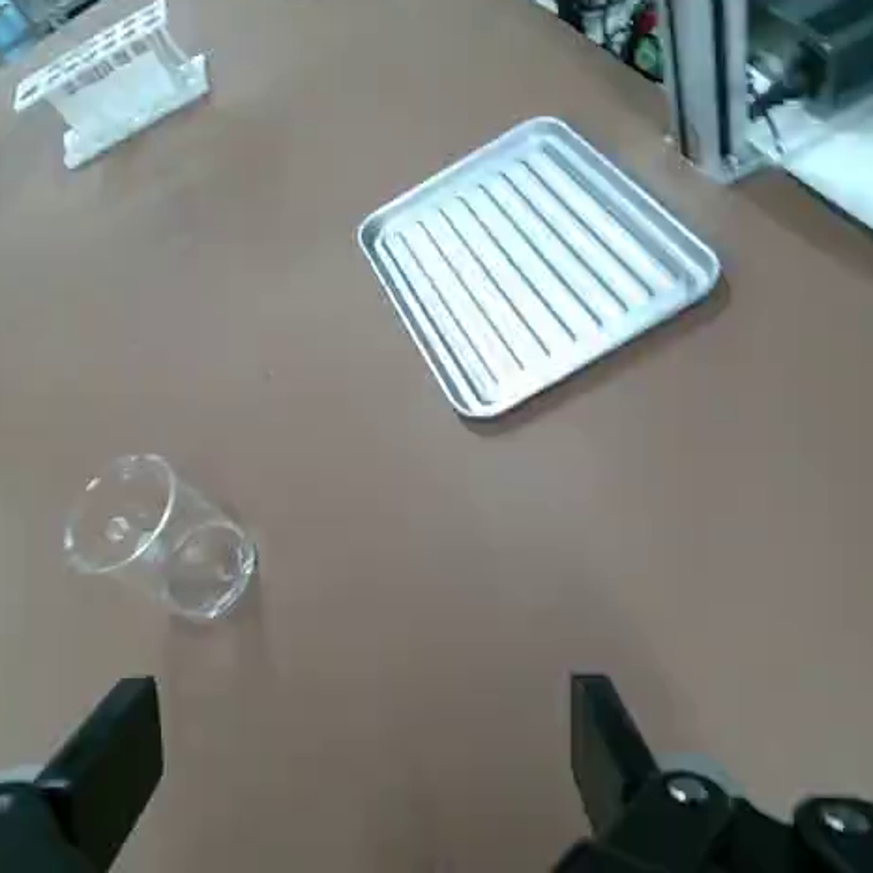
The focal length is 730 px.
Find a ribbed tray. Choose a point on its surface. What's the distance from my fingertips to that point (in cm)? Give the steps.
Where the fingertips would meet: at (371, 680), depth: about 15.6 cm
Ribbed tray: at (540, 270), depth: about 53.8 cm
Forward = object depth - fingertip depth = 53.8 - 15.6 = 38.2 cm
Right of the fingertips: about 10.5 cm
Down from the fingertips: about -17.0 cm
Straight-line distance = sqrt(forward^2 + right^2 + down^2) = sqrt(38.2^2 + 10.5^2 + (-17.0)^2) = 43.1 cm
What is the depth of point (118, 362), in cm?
68.1
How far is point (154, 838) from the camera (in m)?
0.408
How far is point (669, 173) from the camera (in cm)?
54.5
